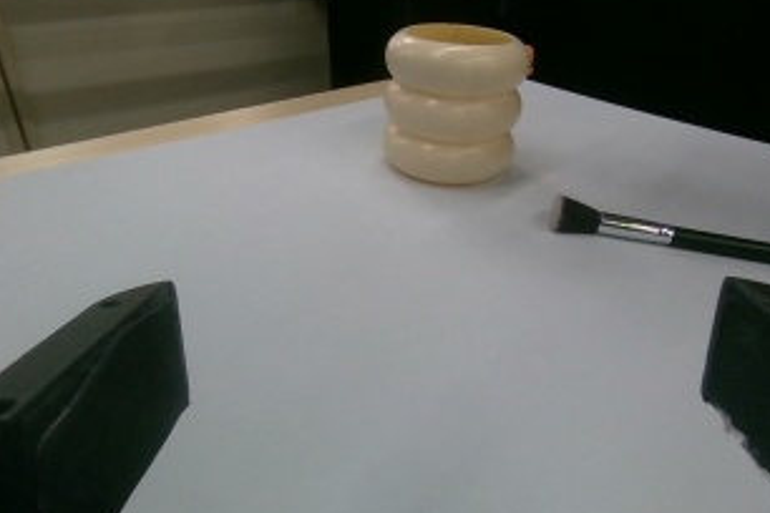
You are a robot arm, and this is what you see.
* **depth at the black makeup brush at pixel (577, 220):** 352 mm
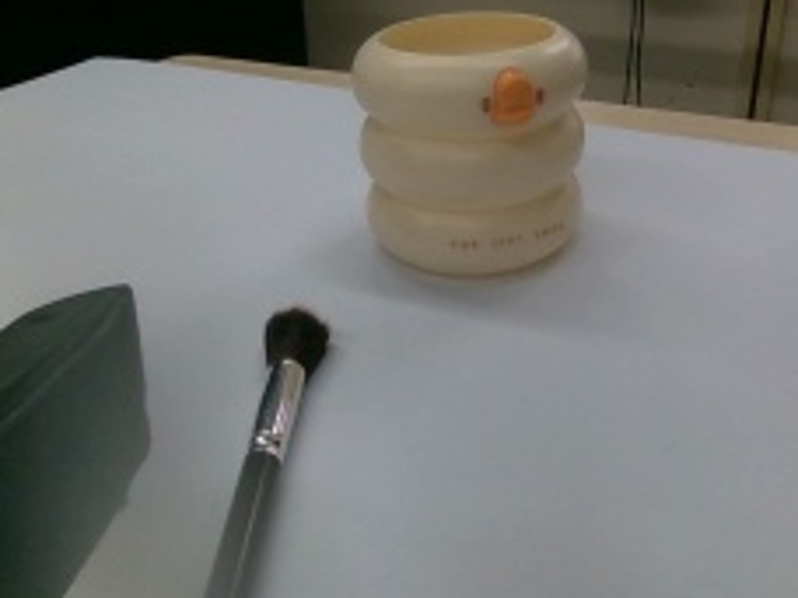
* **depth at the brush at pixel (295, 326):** 293 mm
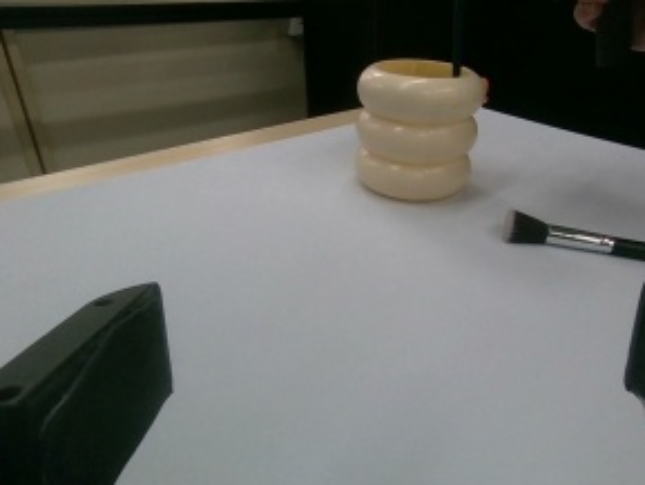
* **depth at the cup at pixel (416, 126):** 374 mm
